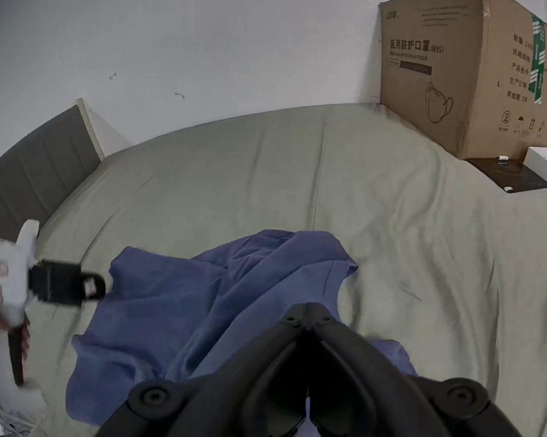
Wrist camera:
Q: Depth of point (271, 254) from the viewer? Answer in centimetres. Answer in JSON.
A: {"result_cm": 25}
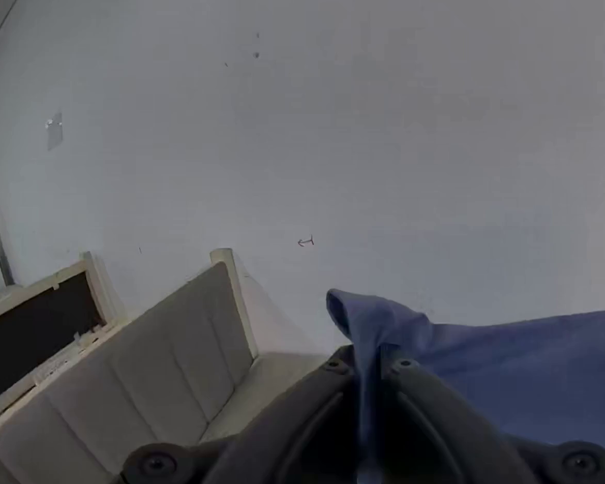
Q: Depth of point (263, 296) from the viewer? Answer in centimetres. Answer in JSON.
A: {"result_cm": 94}
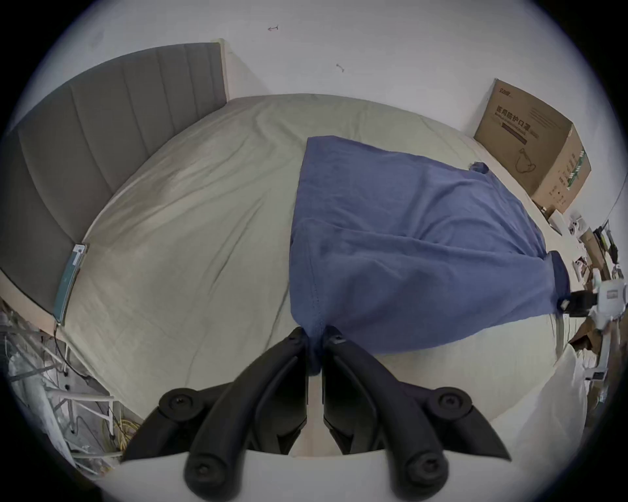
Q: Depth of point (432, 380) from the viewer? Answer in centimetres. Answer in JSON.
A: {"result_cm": 12}
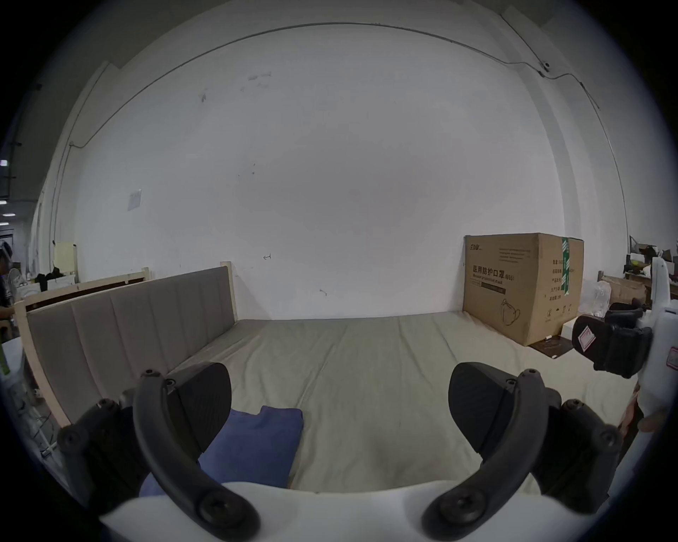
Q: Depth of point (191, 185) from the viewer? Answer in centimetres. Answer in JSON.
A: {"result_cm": 109}
